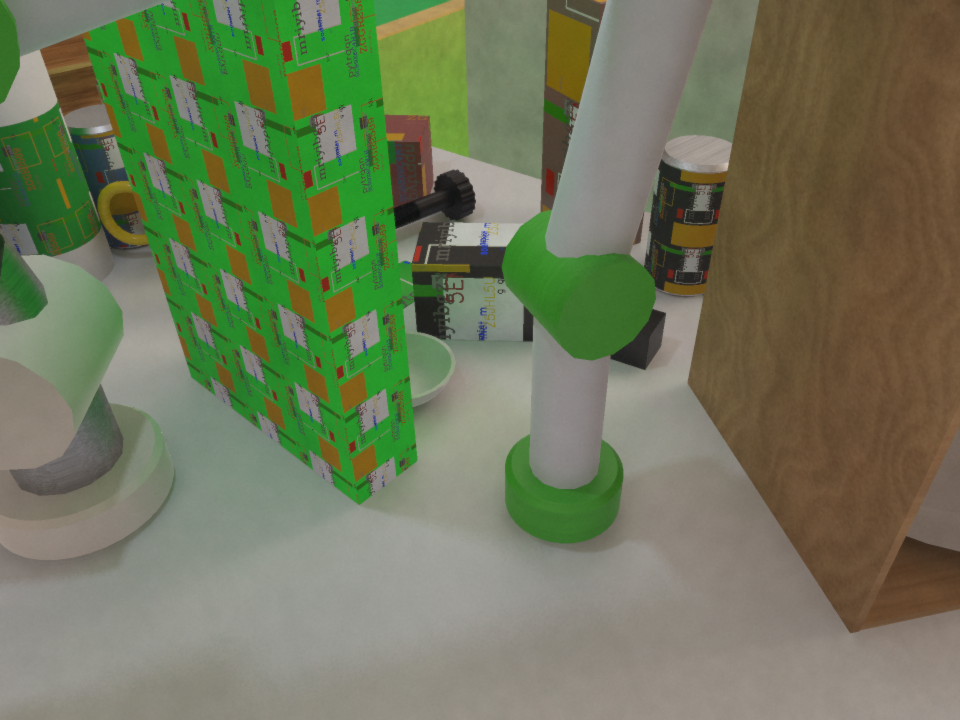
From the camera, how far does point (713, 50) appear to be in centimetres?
95.0

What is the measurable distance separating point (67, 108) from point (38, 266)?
2.07 m

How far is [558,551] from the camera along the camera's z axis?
473mm

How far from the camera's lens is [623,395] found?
584mm

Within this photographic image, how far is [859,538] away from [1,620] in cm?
46.8

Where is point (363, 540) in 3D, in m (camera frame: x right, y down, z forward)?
(-0.071, 0.110, 0.483)

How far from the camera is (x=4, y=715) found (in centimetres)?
40.0

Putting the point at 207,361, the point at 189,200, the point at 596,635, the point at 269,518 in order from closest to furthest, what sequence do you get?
the point at 596,635
the point at 189,200
the point at 269,518
the point at 207,361

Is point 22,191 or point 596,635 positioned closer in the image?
point 596,635

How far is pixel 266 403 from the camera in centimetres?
52.9

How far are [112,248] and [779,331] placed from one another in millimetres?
622

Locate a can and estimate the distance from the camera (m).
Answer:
[686, 213], 0.631 m

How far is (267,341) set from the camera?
0.48 m

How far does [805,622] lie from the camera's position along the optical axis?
1.419 ft

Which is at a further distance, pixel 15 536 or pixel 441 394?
pixel 441 394

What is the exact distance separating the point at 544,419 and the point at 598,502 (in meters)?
0.06

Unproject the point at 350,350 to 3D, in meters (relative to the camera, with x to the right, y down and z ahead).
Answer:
(-0.072, -0.005, 0.437)

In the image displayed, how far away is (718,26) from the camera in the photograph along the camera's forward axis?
0.93 metres
